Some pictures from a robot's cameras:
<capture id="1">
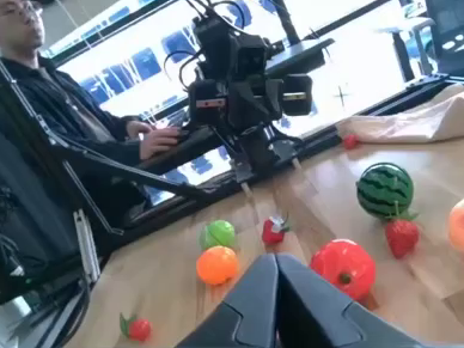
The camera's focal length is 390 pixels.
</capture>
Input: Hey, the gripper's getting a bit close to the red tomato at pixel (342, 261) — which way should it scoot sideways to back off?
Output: left
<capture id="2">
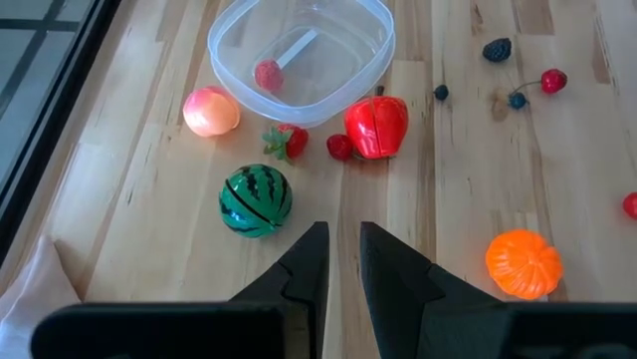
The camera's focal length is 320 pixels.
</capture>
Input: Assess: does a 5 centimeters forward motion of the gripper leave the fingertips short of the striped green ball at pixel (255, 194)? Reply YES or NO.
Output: YES
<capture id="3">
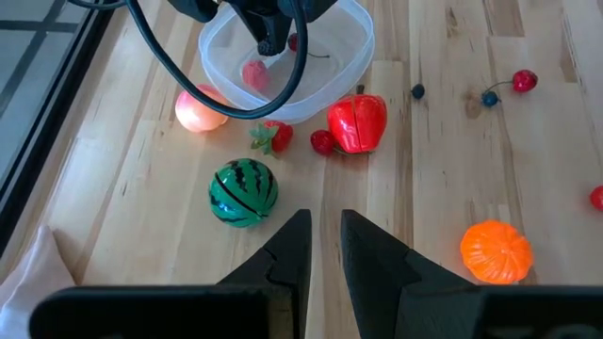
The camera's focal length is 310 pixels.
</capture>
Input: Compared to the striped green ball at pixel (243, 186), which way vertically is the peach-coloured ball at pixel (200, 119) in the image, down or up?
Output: up
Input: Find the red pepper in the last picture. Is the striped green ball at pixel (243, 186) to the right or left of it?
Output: left
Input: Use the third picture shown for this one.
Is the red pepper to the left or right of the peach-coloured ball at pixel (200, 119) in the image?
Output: right
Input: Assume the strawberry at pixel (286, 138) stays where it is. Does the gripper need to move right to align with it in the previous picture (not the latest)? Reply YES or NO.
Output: NO
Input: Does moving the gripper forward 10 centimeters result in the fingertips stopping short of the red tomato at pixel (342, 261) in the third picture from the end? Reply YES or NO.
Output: YES
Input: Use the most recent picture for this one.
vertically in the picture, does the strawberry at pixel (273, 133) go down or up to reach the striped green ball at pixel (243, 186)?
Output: down
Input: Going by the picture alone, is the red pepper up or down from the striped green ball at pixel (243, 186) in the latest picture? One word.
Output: up
